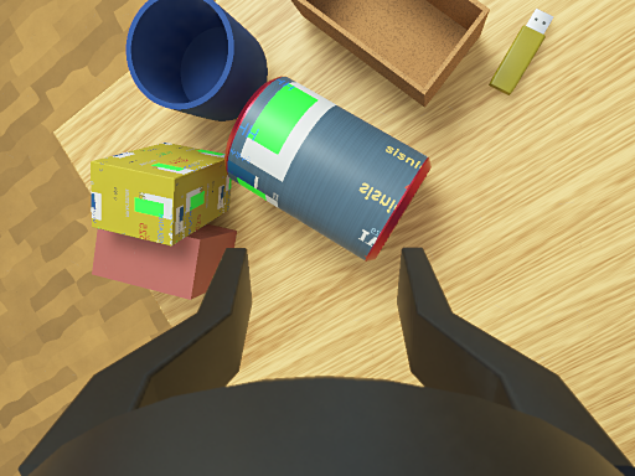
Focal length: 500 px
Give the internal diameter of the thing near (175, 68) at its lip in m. around 0.063m
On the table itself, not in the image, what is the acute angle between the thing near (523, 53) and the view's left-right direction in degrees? around 61 deg
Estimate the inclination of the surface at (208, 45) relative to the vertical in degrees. around 90 deg
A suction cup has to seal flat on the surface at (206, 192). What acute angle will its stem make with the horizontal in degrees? around 0 deg
